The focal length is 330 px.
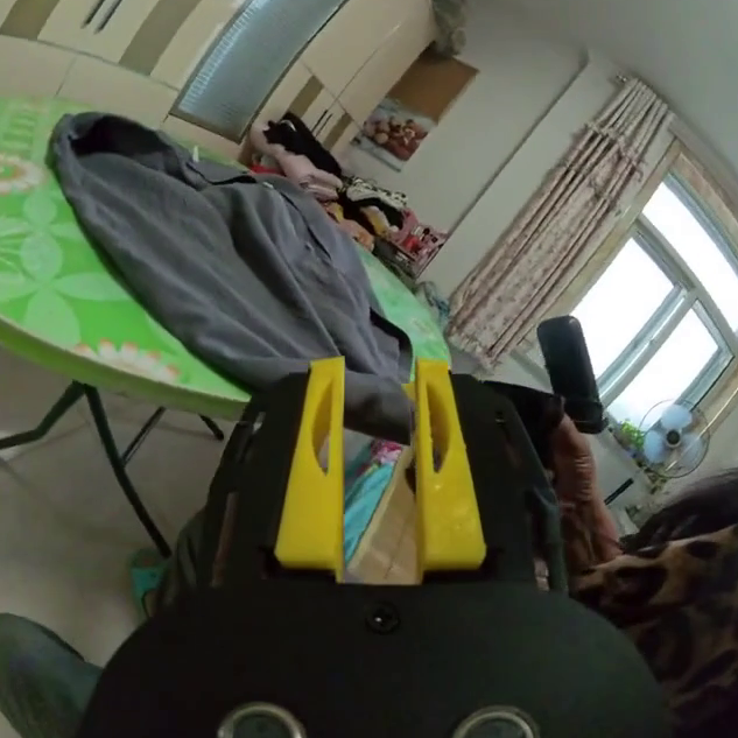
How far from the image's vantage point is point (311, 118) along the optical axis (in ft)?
5.547

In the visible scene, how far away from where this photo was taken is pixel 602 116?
159.0 centimetres

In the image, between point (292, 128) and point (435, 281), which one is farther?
point (435, 281)

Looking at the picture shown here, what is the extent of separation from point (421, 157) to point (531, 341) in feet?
5.725

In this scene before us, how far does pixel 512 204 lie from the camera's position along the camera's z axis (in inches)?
85.93

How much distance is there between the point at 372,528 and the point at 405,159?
2.761 m

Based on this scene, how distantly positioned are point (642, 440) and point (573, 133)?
2499mm

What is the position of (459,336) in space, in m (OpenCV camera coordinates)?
(0.661, -0.236, 2.322)

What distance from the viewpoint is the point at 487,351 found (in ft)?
7.971

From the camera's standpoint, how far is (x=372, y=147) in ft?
8.012

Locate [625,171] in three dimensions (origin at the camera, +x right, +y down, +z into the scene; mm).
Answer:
(1870, -1427, 1681)

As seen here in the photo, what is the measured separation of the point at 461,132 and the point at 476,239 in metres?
0.949

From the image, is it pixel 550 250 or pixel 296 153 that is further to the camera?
pixel 550 250

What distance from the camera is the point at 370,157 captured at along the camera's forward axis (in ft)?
8.143

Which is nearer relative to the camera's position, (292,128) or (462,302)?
(292,128)

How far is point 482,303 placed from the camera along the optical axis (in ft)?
7.442

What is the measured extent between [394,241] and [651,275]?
2.409 m

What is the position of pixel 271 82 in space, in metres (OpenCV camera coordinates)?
(-0.497, -1.463, 1.244)

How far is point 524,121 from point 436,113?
2.384 feet

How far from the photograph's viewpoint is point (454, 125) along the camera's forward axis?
2.215 m

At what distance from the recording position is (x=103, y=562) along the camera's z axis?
2.220 feet
